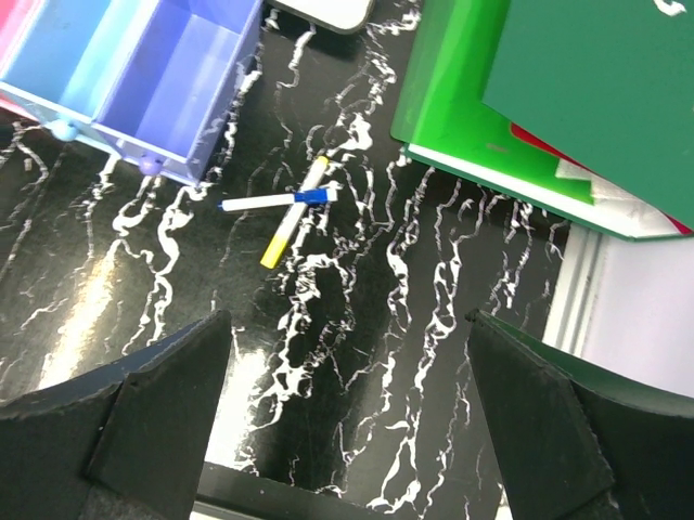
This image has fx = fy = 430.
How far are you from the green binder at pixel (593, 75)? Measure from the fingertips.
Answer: 0.355 m.
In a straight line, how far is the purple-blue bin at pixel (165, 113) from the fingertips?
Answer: 0.353 m.
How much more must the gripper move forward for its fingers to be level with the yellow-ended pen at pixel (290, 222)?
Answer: 0.217 m.
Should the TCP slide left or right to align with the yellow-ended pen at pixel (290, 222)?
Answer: Left.
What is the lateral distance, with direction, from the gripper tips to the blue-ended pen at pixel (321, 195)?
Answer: Left: 0.025 m.
